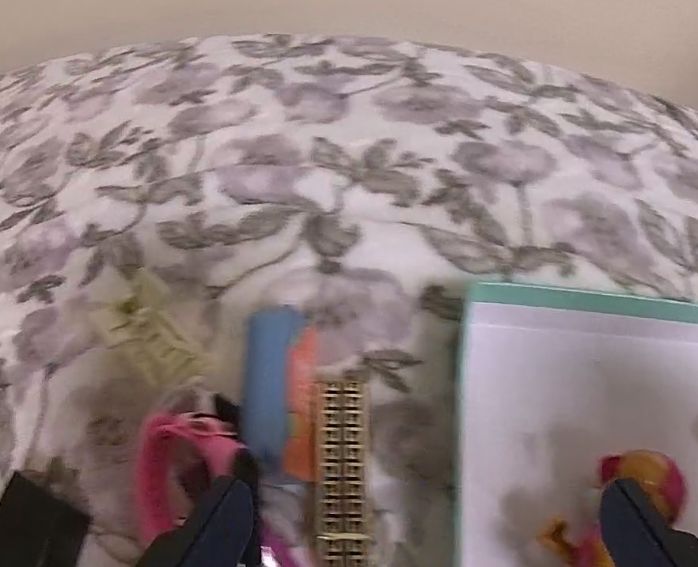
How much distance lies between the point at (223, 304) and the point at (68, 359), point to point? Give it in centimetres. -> Approx. 9.1 centimetres
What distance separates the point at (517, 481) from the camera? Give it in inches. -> Approx. 7.1 inches
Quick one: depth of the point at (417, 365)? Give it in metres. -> Approx. 0.217 metres
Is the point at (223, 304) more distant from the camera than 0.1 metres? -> Yes
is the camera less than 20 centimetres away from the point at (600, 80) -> No
